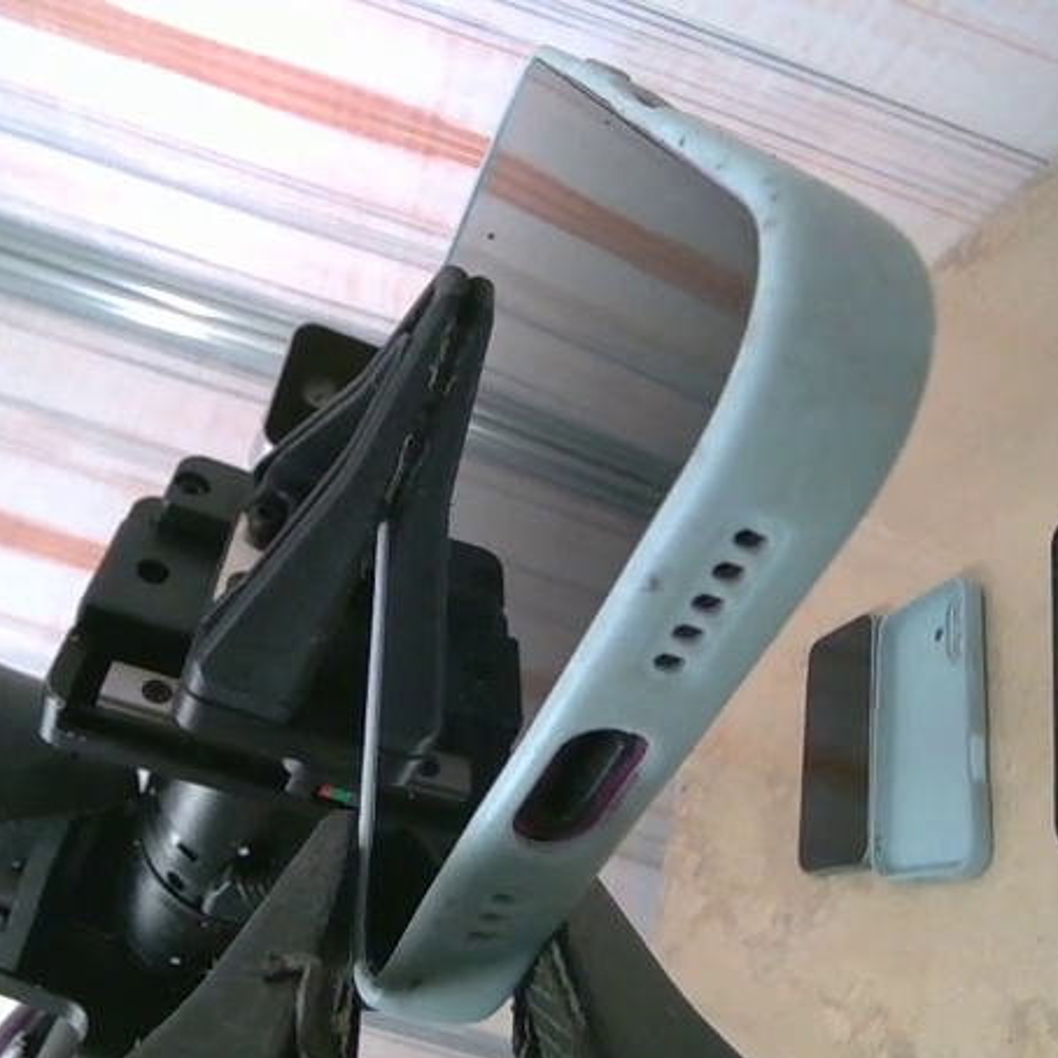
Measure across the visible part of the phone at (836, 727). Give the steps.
Real size ≈ 14.5 cm
Edges: (832, 871), (840, 628)
Size in pixels = √((840 - 832)² + (871 - 628)²) = 243 px
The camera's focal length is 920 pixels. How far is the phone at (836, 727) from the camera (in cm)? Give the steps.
Distance = focal length · real size / size in pixels = 920 · 14.5 / 243 = 54.9 cm
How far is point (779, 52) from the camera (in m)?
0.504
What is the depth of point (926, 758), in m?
0.458
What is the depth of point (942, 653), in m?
0.471
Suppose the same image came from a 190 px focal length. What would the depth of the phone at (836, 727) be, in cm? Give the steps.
Distance = focal length · real size / size in pixels = 190 · 14.5 / 243 = 11.3 cm
